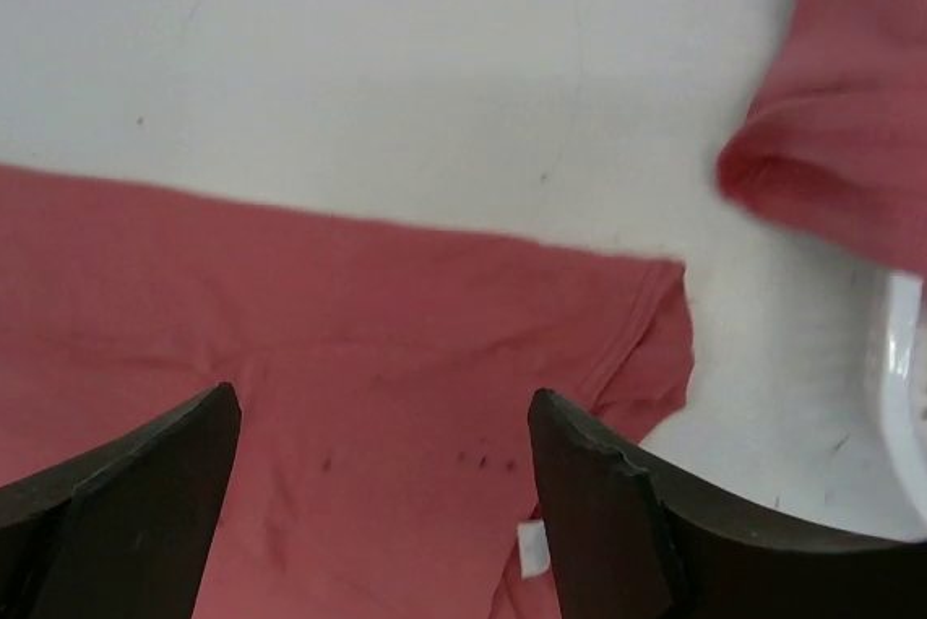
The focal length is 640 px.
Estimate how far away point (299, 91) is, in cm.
38.0
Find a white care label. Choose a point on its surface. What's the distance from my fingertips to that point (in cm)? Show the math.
Where the fingertips would meet: pixel (382, 402), depth ≈ 14.9 cm
White care label: pixel (533, 549), depth ≈ 33.4 cm
Forward = object depth − fingertip depth = 33.4 − 14.9 = 18.5 cm
Right of the fingertips ≈ 7.2 cm
Down from the fingertips ≈ 9.9 cm
Distance = √(forward² + right² + down²) = √(18.5² + 7.2² + 9.9²) = 22.2 cm
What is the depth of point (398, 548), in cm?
35.6
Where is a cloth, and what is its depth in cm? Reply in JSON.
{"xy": [64, 306], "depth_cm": 42.5}
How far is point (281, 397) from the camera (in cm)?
37.7
